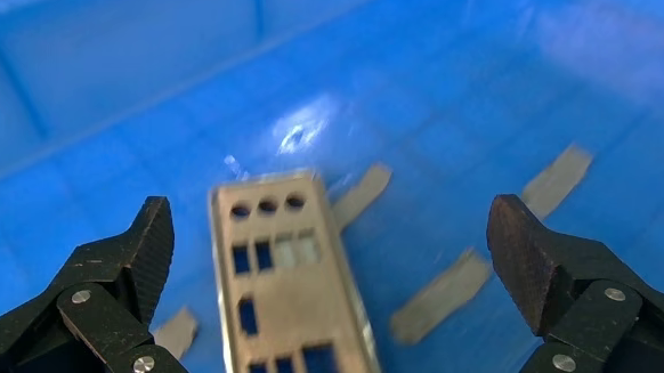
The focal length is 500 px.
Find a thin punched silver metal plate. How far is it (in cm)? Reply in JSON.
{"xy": [298, 338], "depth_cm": 17.6}
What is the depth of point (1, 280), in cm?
21.5
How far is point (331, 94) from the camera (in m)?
0.287
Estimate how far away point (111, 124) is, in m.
0.278
